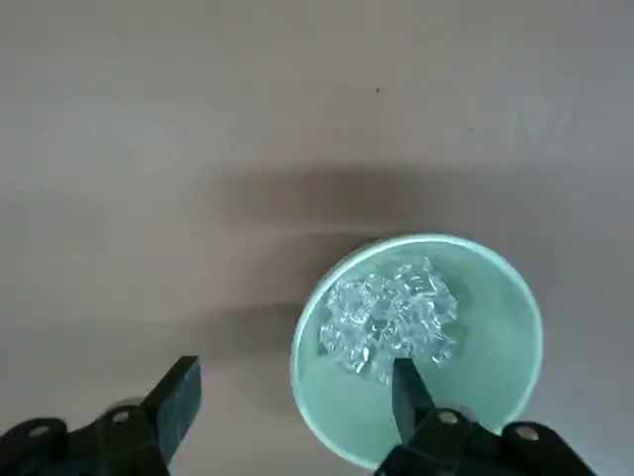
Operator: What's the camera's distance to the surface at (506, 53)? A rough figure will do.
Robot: 0.21 metres
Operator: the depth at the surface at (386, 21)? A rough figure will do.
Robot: 0.20 metres
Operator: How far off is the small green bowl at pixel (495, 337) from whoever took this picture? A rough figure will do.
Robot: 0.20 metres
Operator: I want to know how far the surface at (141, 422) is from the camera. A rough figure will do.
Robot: 0.10 metres
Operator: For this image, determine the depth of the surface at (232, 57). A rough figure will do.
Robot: 0.19 metres
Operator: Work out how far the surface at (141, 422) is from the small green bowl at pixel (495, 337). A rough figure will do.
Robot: 0.17 metres
